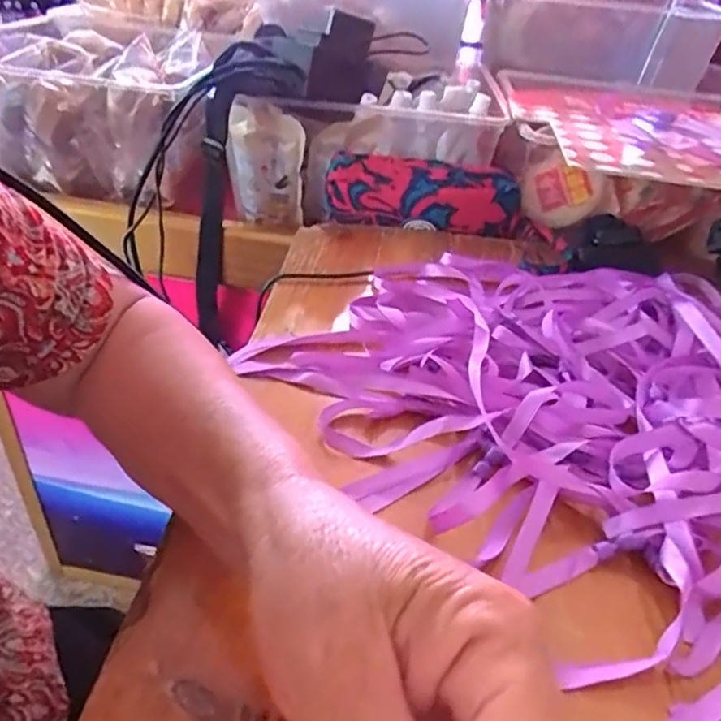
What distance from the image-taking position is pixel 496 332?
1.329 ft

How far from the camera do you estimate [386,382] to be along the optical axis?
1.253ft

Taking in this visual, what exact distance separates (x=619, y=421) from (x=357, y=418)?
0.152 meters

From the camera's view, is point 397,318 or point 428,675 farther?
point 397,318

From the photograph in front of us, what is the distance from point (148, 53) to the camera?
64.6 centimetres

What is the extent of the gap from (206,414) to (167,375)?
1.87 inches

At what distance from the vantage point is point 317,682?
0.452 ft

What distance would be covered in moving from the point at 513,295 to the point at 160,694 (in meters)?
0.351

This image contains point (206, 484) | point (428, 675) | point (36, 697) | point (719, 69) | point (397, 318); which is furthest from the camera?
point (719, 69)

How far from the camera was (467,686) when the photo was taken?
0.449ft

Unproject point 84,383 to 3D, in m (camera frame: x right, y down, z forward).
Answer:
(-0.139, 0.012, 0.311)

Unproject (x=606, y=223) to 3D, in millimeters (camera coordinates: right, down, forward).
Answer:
(218, -121, 549)

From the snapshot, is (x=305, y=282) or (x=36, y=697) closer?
(x=36, y=697)

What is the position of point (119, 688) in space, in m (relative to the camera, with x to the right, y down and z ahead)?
(-0.094, 0.128, 0.241)

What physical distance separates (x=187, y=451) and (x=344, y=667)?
13.0 centimetres

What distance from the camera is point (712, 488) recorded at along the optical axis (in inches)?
11.65

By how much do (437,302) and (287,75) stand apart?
0.302m

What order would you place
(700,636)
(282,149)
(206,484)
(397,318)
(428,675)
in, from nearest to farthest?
(428,675) → (206,484) → (700,636) → (397,318) → (282,149)

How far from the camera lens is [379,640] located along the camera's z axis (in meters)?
0.140

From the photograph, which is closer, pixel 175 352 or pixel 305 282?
pixel 175 352

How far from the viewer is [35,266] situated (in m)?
0.267

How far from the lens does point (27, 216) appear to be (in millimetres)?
271

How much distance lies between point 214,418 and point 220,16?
828 mm
